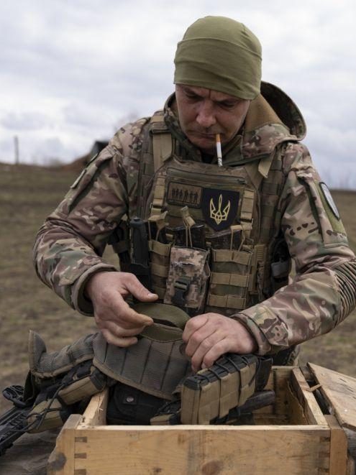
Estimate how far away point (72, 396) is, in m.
2.070
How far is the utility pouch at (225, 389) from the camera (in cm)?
179.6
